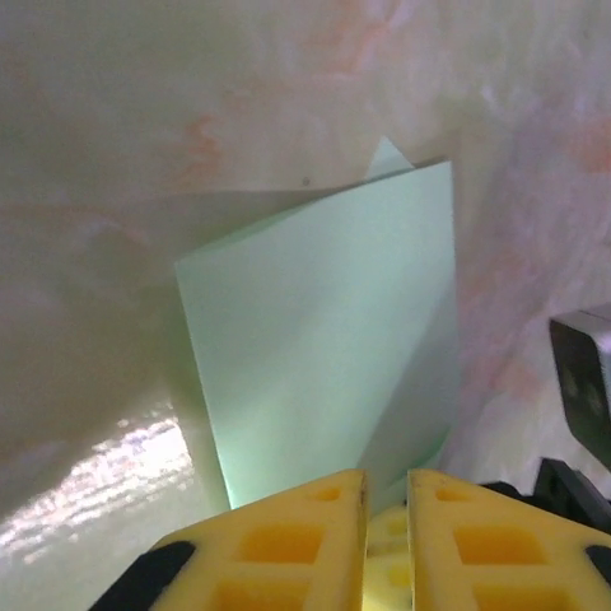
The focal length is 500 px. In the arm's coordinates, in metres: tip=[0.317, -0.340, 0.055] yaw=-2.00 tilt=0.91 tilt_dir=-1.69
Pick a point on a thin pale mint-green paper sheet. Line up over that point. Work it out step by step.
Thin pale mint-green paper sheet: pixel (321, 308)
Spot straight below the gripper: (258, 400)
Gap right in the image ≈ 0.020 m
Gap up in the image ≈ 0.018 m
Image right, in the arm's axes = (cos(yaw), sin(yaw)) = (cos(-2.00), sin(-2.00)) = (-0.416, -0.909)
Image up, in the arm's axes = (-sin(yaw), cos(yaw)) = (0.909, -0.416)
Move = gap right · image right + gap up · image up = 0.020 · (-0.416, -0.909) + 0.018 · (0.909, -0.416) = (0.008, -0.026) m
New position = tip + move = (0.317, -0.340) + (0.008, -0.026) = (0.325, -0.366) m
Distance to move = √(0.008² + (-0.026)²) = 0.027 m
Lined up already (within 0.02 m)? 0.027 ≥ 0.02, so no
